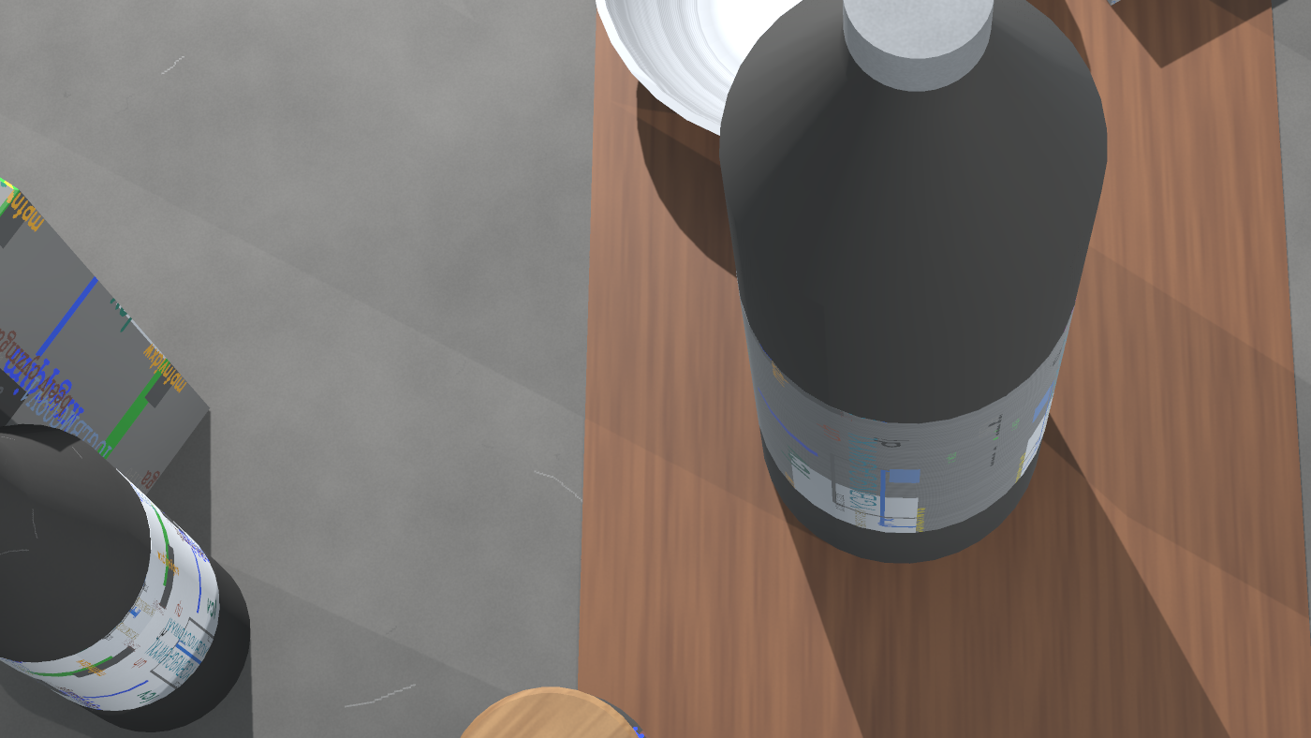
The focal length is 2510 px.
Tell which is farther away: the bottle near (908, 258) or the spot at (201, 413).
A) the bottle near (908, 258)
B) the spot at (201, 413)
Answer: B)
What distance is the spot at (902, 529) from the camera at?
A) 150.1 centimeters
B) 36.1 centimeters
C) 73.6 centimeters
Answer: C)
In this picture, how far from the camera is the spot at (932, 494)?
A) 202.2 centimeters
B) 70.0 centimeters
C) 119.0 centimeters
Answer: B)
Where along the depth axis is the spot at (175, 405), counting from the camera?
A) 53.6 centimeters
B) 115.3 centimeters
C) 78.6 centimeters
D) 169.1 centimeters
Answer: C)
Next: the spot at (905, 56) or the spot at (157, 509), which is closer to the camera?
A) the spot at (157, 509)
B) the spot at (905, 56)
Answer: B)
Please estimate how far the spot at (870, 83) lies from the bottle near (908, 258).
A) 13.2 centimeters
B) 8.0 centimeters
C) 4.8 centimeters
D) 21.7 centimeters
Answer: C)
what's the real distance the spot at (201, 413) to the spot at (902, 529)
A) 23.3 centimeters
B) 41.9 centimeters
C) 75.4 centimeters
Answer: A)
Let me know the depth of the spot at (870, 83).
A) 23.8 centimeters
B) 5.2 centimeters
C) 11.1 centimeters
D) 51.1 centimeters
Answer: D)
